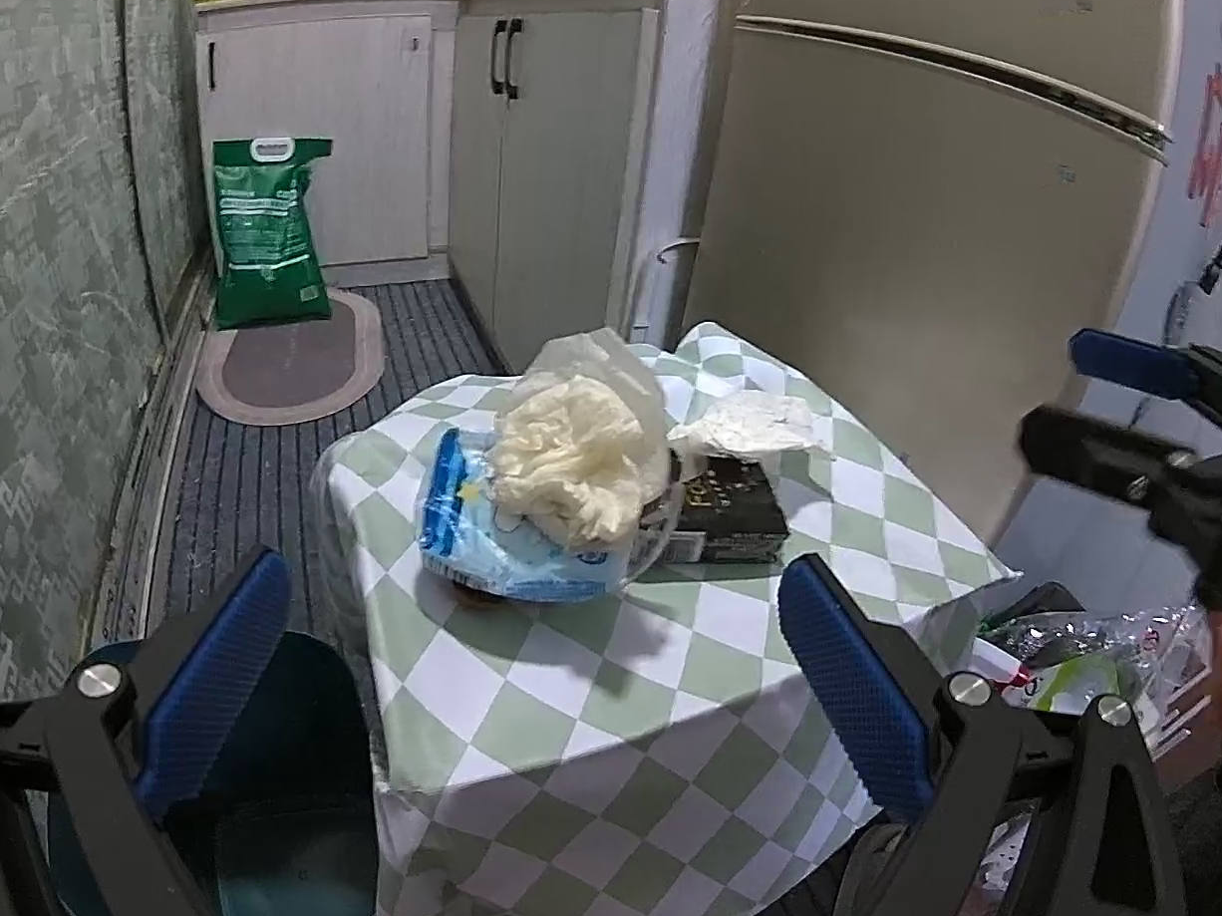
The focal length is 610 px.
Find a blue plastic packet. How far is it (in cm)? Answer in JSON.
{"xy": [495, 530], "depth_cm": 21.6}
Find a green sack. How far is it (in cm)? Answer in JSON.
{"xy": [266, 231], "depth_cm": 122.4}
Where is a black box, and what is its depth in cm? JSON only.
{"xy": [735, 510], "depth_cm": 24.7}
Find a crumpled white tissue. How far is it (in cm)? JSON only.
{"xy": [745, 421], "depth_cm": 29.8}
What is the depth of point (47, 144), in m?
0.465
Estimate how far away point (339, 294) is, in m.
1.447
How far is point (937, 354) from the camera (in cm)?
34.4
